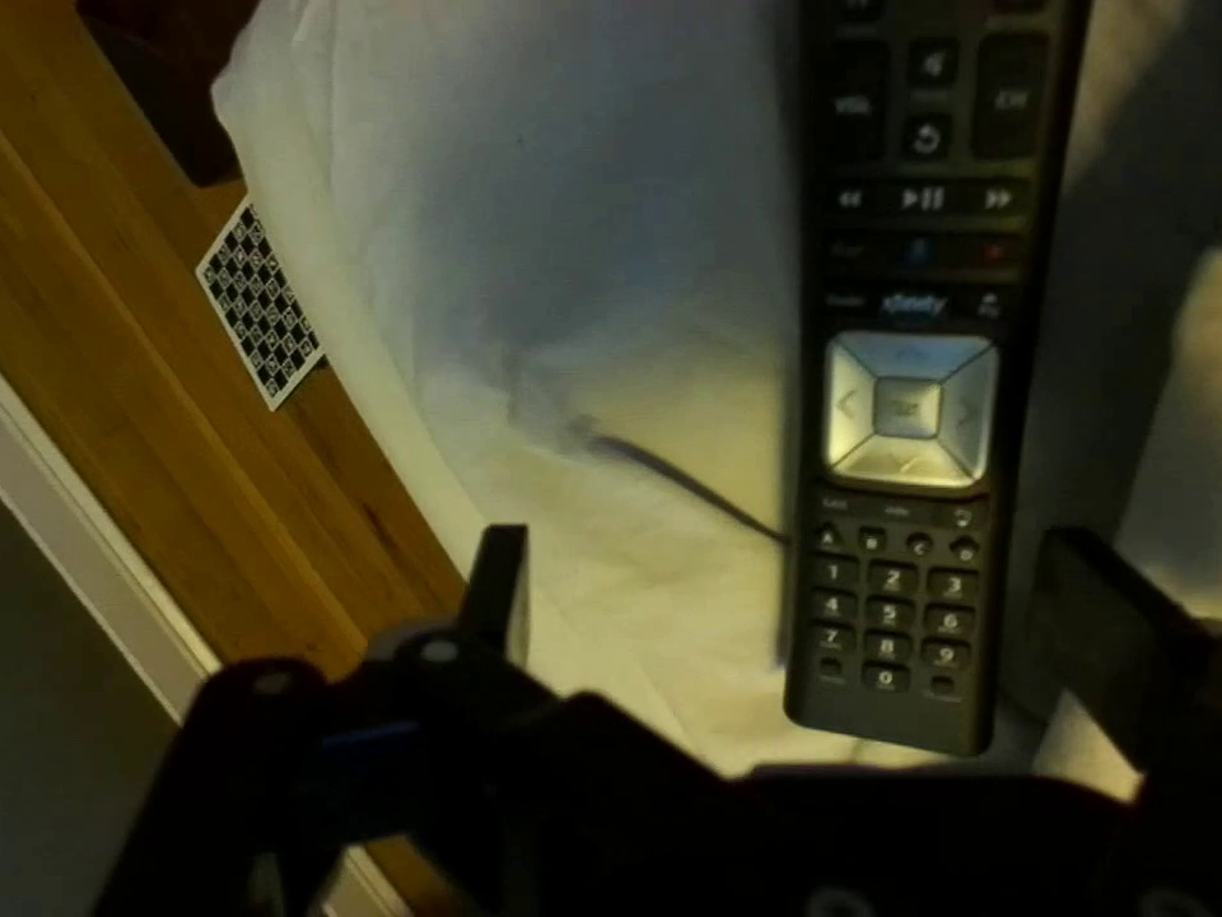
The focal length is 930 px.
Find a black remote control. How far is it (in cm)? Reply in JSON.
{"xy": [940, 78], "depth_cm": 16.7}
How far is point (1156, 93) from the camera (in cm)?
16.8
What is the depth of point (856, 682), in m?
0.22
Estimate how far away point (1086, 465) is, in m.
0.20
